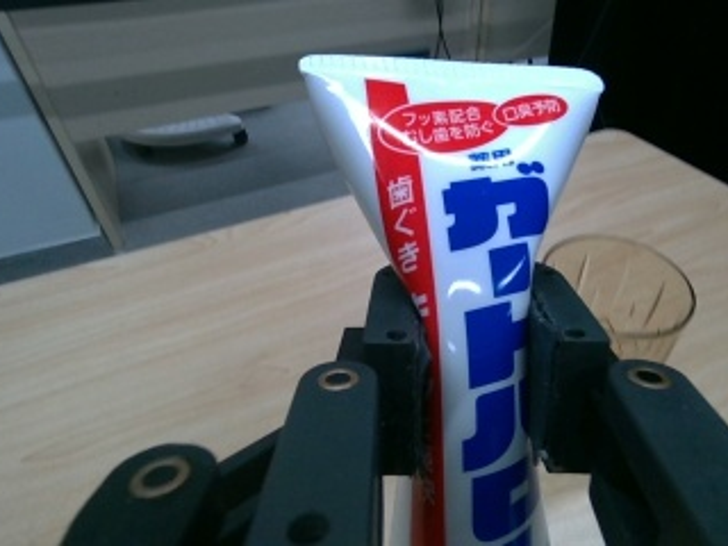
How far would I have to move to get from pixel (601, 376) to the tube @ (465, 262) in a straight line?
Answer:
2.8cm
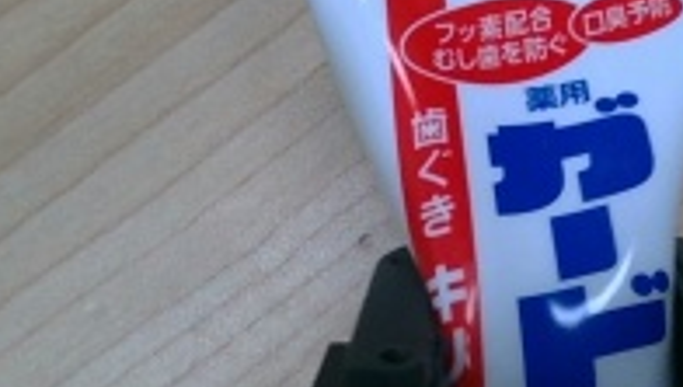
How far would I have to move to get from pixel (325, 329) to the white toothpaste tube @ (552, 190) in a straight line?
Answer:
5.2cm
